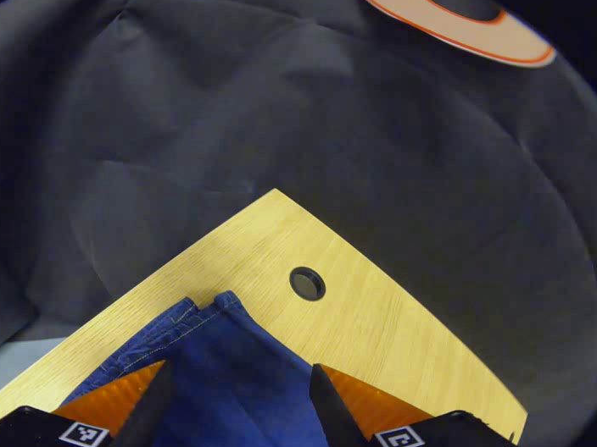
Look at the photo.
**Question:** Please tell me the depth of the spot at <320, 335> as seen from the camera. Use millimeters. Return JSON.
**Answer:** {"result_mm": 314}

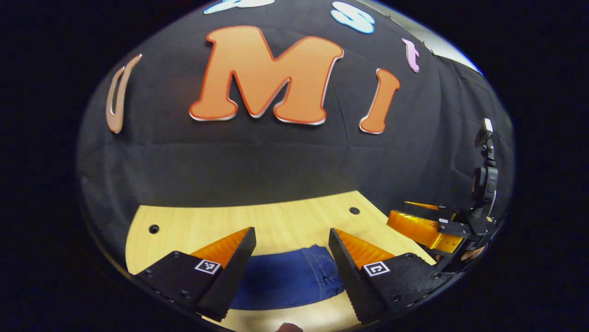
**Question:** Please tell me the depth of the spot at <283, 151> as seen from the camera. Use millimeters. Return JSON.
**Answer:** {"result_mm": 317}

